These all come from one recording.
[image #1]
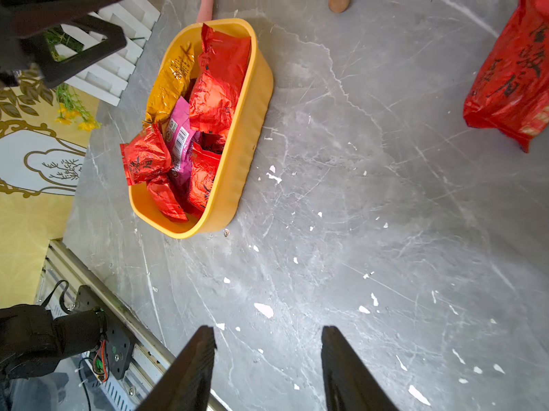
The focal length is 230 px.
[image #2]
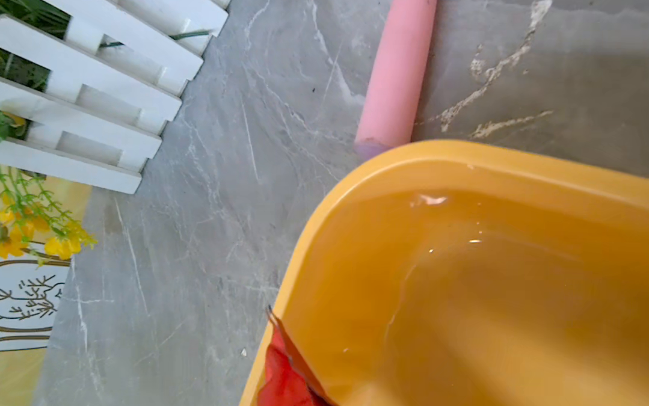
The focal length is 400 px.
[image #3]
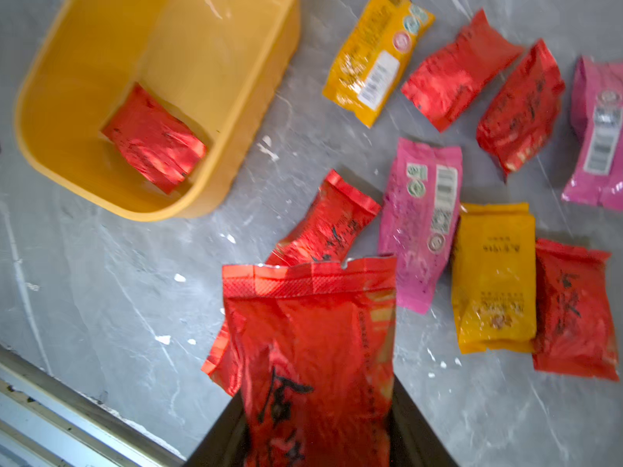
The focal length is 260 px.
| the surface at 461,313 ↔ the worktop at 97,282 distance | 33.6 centimetres |
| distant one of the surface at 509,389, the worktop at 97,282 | the worktop at 97,282 |
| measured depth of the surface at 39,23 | 29.1 centimetres |
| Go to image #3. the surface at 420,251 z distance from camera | 20.8 centimetres |
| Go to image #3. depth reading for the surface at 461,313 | 21.0 centimetres |
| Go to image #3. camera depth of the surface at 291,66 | 26.5 centimetres |
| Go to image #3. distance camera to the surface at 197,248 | 25.7 centimetres |
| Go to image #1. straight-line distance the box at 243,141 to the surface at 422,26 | 20.6 centimetres |
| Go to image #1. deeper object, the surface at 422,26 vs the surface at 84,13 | the surface at 422,26 |
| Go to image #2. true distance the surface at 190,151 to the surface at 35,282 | 29.8 centimetres |
